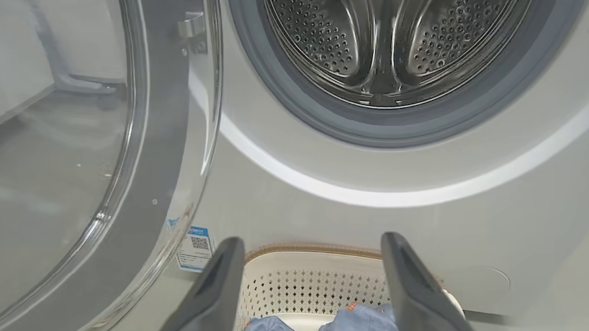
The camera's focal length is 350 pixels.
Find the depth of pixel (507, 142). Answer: about 38.4 cm
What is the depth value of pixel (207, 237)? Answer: about 53.6 cm
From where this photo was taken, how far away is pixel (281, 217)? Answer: about 48.9 cm
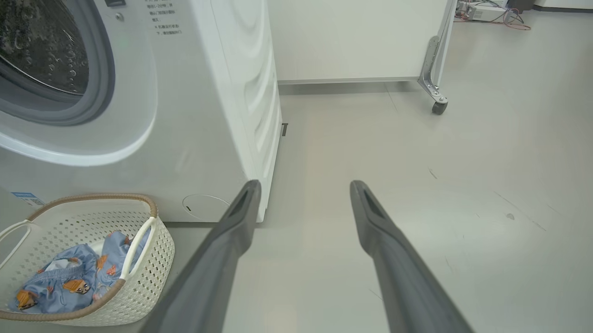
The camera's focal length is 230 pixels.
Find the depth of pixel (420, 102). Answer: about 90.3 cm
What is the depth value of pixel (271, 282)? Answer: about 44.6 cm
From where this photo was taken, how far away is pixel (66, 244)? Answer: about 47.4 cm
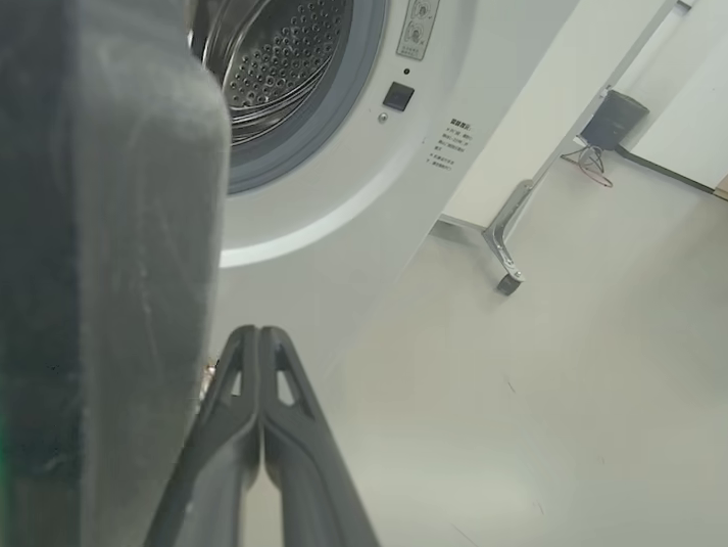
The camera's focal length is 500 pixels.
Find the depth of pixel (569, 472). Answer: about 93.1 cm
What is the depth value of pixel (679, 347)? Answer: about 154.4 cm
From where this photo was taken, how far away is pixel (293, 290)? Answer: about 55.4 cm
